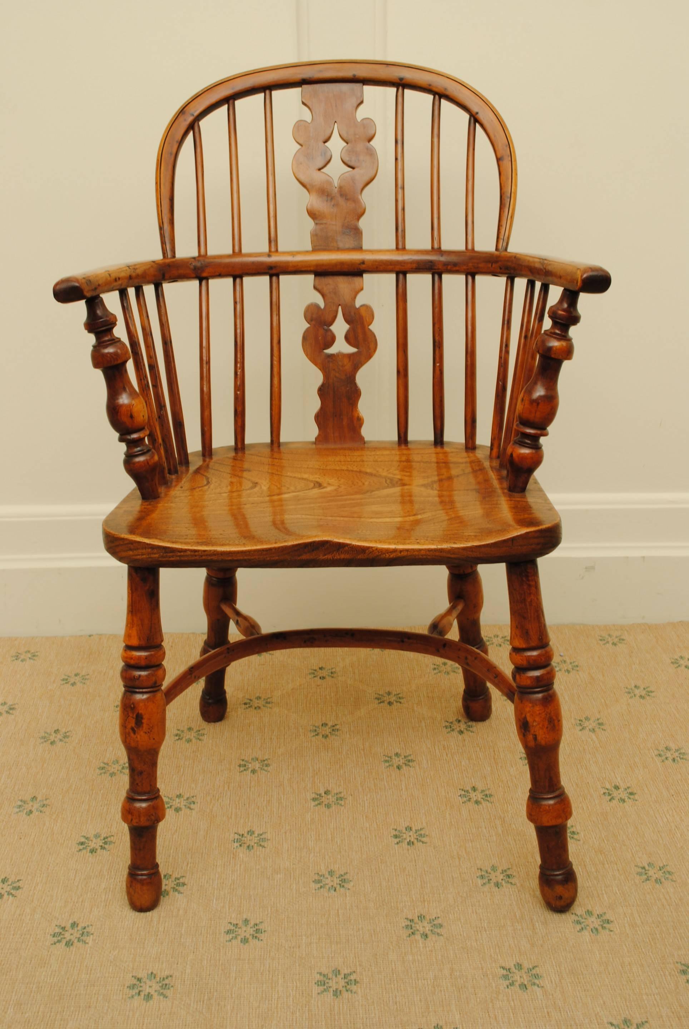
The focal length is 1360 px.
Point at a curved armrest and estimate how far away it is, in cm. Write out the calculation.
Location: (337, 267)
Endpoints: (53, 287), (605, 271)
Span in pixels = sqrt((605 - 53)^2 + (287 - 271)^2) = 552 px
Physical span ≈ 59.8 cm
Distance from the camera = focal length * physical span / span in pixels = 1360 * 59.8 / 552 = 147.3 cm
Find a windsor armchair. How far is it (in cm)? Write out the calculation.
Location: (338, 468)
Endpoints: (326, 67), (554, 906)
Span in pixels = sqrt((554 - 326)^2 + (906 - 67)^2) = 869 px
Physical span ≈ 86.8 cm
Distance from the camera = focal length * physical span / span in pixels = 1360 * 86.8 / 869 = 135.8 cm
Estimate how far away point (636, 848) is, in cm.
139.5
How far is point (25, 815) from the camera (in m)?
1.460
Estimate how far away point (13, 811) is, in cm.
146.6
